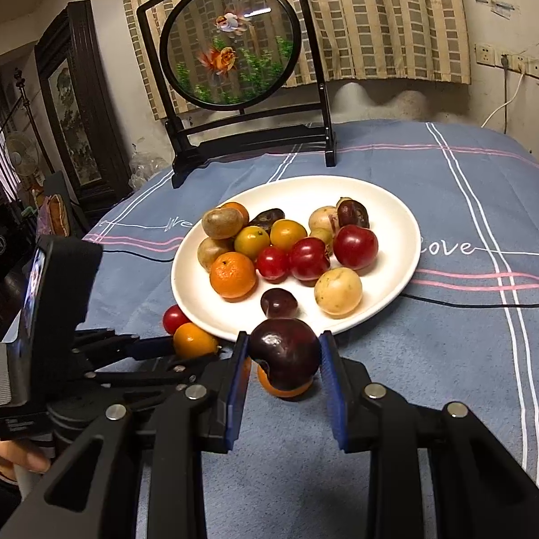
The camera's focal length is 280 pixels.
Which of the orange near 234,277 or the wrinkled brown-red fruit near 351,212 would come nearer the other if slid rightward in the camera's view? the orange
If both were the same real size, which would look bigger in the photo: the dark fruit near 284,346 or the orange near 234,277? the dark fruit
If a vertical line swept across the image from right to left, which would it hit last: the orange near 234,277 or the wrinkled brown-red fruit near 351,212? the orange
